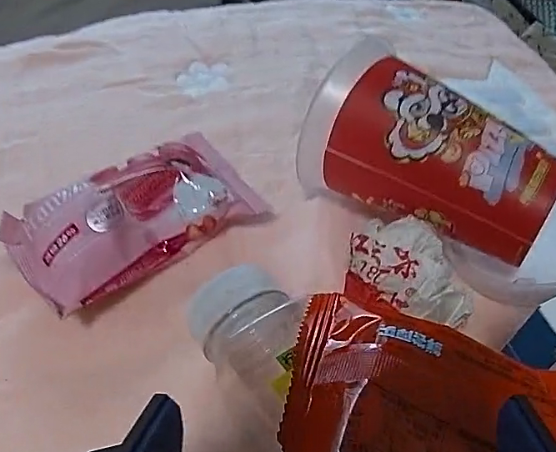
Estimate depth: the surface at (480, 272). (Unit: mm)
The camera is 253 mm from the surface at (480, 272).
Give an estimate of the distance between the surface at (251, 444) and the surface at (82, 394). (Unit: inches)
Roughly 3.0 in.
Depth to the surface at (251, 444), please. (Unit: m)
0.191 m or so.
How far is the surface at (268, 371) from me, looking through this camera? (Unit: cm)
15.9 cm from the camera.
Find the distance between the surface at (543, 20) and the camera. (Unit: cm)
About 104.2 cm.
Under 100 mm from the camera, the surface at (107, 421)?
No.
